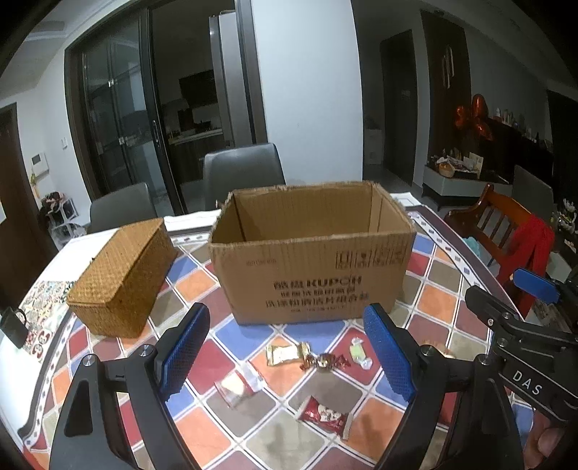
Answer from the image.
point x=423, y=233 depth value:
0.46 meters
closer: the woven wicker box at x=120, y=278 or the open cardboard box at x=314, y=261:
the open cardboard box
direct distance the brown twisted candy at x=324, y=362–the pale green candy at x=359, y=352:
0.05 meters
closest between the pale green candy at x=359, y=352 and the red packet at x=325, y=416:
the red packet
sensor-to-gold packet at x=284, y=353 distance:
0.27 meters
